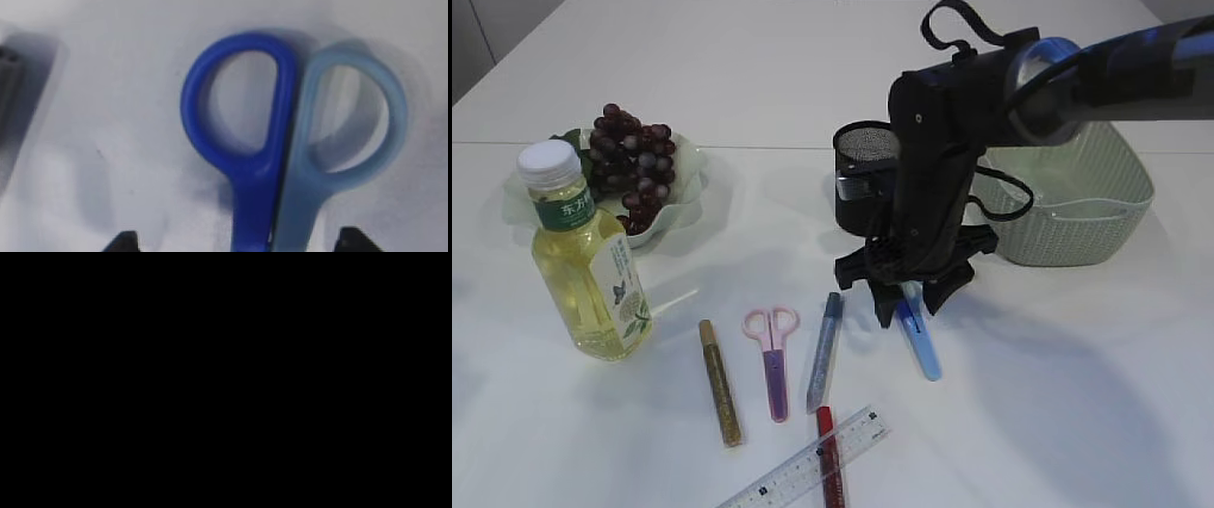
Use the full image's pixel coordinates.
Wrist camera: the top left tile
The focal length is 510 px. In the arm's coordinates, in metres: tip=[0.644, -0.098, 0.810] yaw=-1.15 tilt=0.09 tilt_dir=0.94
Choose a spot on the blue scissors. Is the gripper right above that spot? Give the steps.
Blue scissors: pixel (273, 220)
Going straight down, the gripper lands at: (234, 231)
Offset right in the image: about 0.009 m
Offset up in the image: about 0.001 m
Image right, in the arm's axes = (cos(yaw), sin(yaw)) = (cos(-1.15), sin(-1.15)) = (0.408, -0.913)
Image up, in the arm's axes = (-sin(yaw), cos(yaw)) = (0.913, 0.408)
Move = offset right * image right + offset up * image up = 0.009 * (0.408, -0.913) + 0.001 * (0.913, 0.408) = (0.005, -0.008) m
Target = tip + move = (0.644, -0.098) + (0.005, -0.008) = (0.649, -0.106) m
Distance to move = sqrt(0.005^2 + (-0.008)^2) = 0.009 m
Lined up (within 0.02 m)? 0.009 < 0.02, so yes
